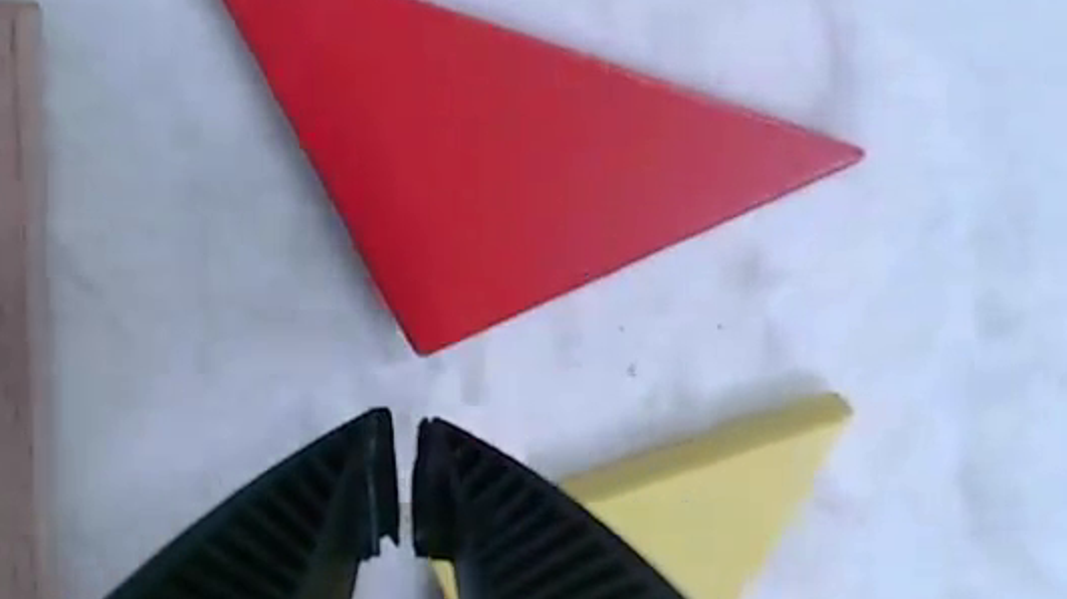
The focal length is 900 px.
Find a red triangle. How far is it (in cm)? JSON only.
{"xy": [509, 151], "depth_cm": 12.3}
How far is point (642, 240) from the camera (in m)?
0.124
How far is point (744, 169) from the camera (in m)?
0.121
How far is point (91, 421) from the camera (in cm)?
14.9
